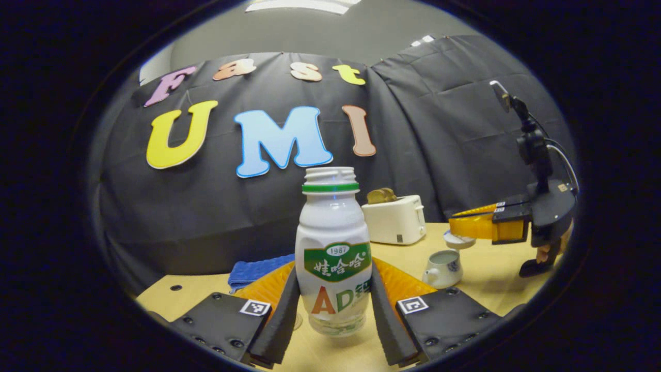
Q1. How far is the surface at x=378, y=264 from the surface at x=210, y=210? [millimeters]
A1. 550

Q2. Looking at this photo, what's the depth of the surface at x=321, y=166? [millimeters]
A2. 645

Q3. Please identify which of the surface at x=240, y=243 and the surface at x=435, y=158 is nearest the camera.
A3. surface at x=240, y=243

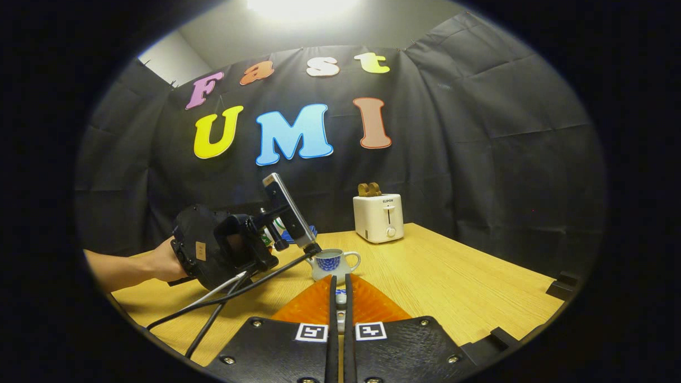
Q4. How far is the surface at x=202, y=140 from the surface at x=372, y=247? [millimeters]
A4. 999

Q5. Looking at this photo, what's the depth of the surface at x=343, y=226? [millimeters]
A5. 781

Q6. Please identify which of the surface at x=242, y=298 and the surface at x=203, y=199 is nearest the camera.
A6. surface at x=242, y=298

